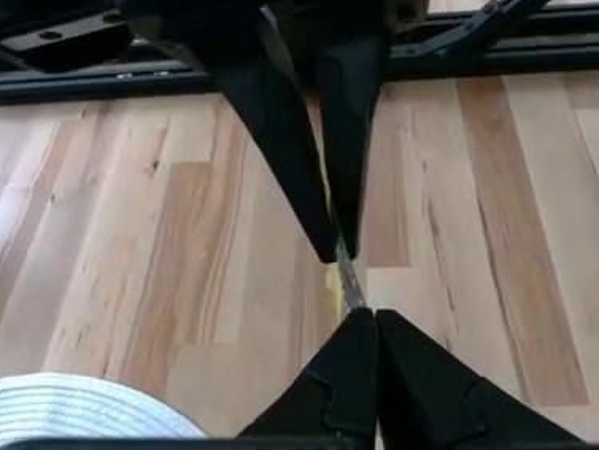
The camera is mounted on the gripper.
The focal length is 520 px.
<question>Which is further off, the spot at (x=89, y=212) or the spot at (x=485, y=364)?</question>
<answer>I'd go with the spot at (x=89, y=212).</answer>
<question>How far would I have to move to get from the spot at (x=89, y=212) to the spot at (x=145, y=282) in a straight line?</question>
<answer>Best guess: 9.1 centimeters.</answer>
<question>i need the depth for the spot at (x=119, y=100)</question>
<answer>I'd estimate 51.0 centimeters.</answer>
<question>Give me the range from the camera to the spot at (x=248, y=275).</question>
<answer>Roughly 37.4 centimeters from the viewpoint.</answer>
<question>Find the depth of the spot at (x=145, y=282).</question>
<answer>It's 38.3 centimeters away.</answer>
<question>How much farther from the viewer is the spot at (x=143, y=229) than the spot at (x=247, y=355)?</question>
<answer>It's 7.4 centimeters farther away.</answer>
